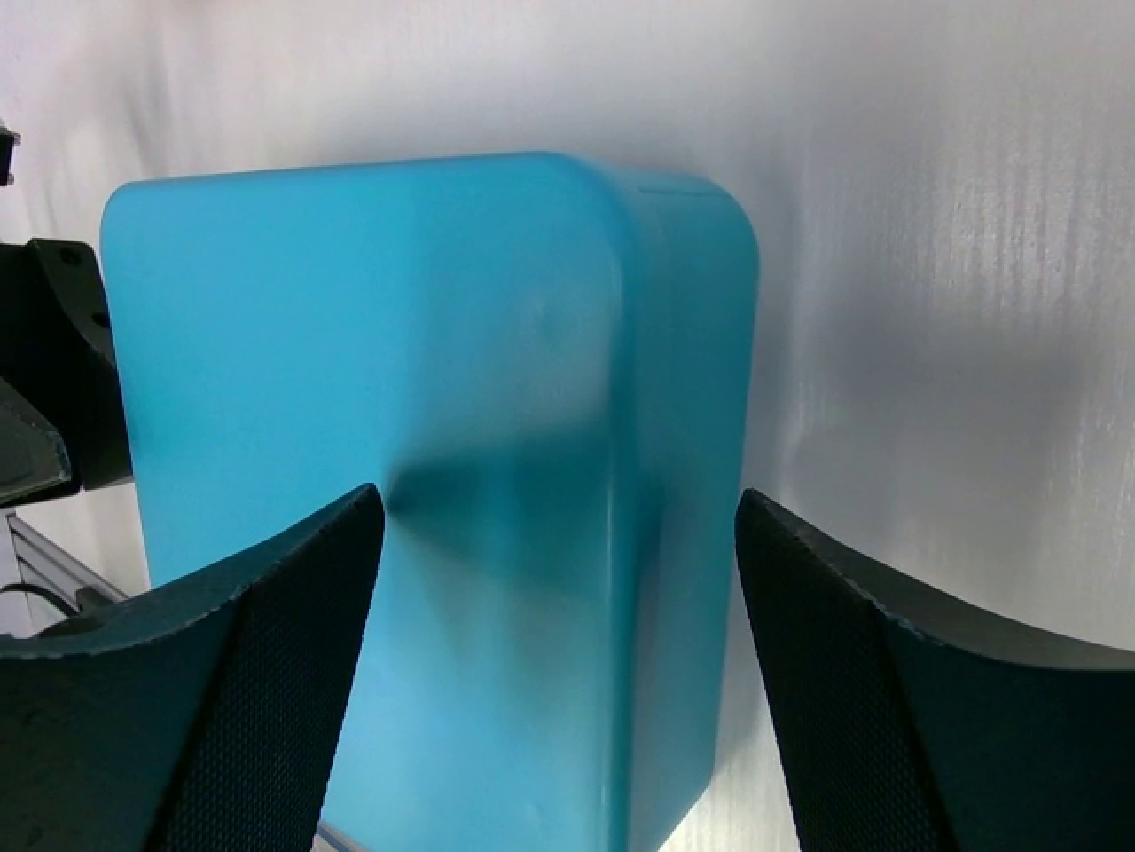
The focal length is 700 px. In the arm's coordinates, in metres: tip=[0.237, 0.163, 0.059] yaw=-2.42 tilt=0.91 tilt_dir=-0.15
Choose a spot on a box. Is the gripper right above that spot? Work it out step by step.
Box: pixel (408, 355)
Going straight down, the gripper lands at: (557, 509)
Error right in the image ≈ -0.023 m
Error up in the image ≈ 0.033 m
Image right, in the arm's axes = (cos(yaw), sin(yaw)) = (cos(-2.42), sin(-2.42)) = (-0.751, -0.661)
Image up, in the arm's axes = (-sin(yaw), cos(yaw)) = (0.661, -0.751)
Move = error right × image right + error up × image up = -0.023 × (-0.751, -0.661) + 0.033 × (0.661, -0.751) = (0.039, -0.010) m
New position = tip + move = (0.237, 0.163) + (0.039, -0.010) = (0.276, 0.153) m
Distance to move = √(0.039² + (-0.010)²) = 0.040 m
Lined up (within 0.02 m)? 0.040 ≥ 0.02, so no
